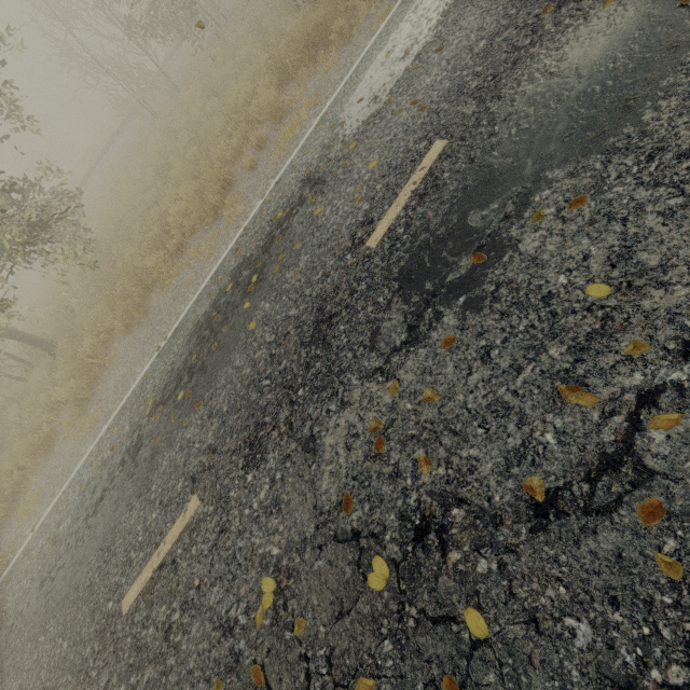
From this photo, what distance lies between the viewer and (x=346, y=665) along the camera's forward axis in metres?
2.38

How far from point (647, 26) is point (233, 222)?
670 centimetres

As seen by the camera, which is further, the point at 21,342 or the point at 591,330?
the point at 21,342

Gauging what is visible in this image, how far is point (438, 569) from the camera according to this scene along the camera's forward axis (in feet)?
7.54

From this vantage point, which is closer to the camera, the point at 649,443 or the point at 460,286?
the point at 649,443

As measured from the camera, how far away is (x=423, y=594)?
229 centimetres

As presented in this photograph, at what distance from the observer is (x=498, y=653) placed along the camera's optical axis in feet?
6.46

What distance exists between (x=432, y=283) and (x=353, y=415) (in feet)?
4.74

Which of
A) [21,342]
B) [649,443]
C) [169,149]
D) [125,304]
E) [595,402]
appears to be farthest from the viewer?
[169,149]

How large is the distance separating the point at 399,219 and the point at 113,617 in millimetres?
5563

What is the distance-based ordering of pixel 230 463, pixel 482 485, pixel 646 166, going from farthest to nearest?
pixel 230 463 > pixel 646 166 > pixel 482 485

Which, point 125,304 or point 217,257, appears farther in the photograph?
point 125,304

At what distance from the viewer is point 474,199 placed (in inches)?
132

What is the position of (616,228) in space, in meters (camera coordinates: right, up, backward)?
(1.98, 0.85, -2.52)

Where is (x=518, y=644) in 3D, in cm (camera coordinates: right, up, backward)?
(97, -168, -194)

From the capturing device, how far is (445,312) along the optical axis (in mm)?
3035

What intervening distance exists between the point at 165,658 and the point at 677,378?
15.6ft

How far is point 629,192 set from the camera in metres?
2.56

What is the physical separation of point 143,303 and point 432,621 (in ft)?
27.4

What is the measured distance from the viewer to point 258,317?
4.78m

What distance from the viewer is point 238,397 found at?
14.0 feet

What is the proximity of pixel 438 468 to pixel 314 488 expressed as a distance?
116cm

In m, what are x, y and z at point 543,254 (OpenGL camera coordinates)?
(1.58, 0.72, -2.74)
